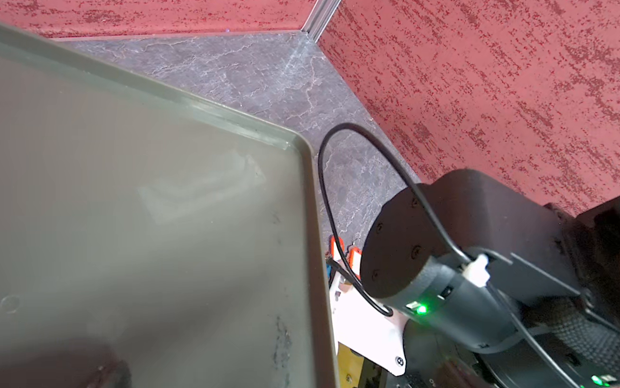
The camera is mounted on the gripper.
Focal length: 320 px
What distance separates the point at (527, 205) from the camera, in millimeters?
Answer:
148 millimeters
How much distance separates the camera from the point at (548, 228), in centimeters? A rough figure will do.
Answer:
15 centimeters
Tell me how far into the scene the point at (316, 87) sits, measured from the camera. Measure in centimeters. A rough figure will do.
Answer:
63 centimeters
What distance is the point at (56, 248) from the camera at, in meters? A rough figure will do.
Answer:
0.10 meters
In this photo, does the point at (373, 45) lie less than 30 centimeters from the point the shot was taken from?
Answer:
Nope
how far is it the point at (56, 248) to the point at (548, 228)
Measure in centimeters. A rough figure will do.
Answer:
19 centimeters
